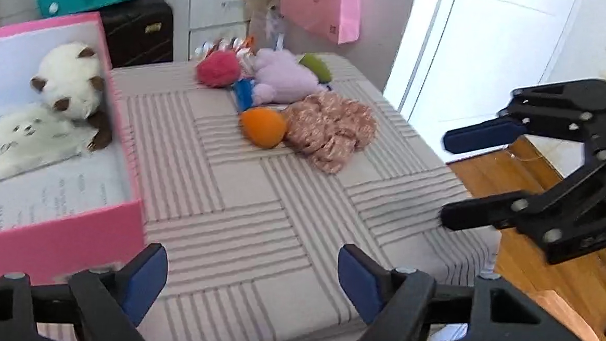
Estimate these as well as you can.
Which vertical rule-of-thirds line is the white panda plush at (69, 87) farther from: right or left?
right

A person stands across from the camera looking straight at it. To that person, is the pink pom on the left or right side of the white panda plush at (69, 87)?
left

Which side should I shove the soft cotton pack from, left or right, so it slides out of the frame across the more distant side edge?
left

If the wrist turned the camera toward the soft cotton pack, would it be turning left or right?
left

If both were the same real size, which would look bigger in the photo: the soft cotton pack or the green ball at (313, 65)?
the soft cotton pack

